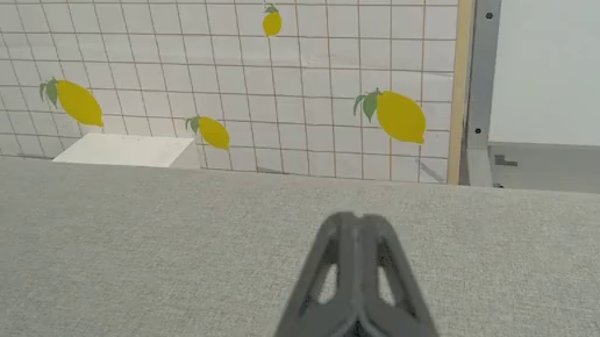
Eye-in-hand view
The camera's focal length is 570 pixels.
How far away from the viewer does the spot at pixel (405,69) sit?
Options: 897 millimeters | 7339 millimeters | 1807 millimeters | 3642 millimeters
897 millimeters

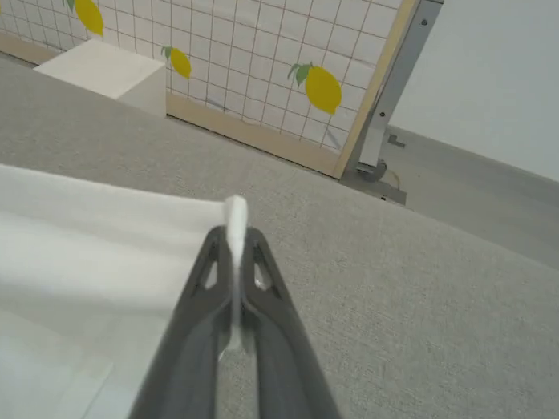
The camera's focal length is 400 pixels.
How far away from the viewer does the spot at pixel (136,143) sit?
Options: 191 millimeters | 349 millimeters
349 millimeters

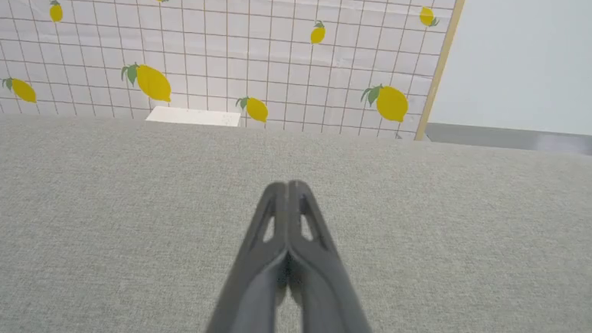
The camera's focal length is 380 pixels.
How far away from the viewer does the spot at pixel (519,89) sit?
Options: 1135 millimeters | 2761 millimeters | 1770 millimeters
1135 millimeters

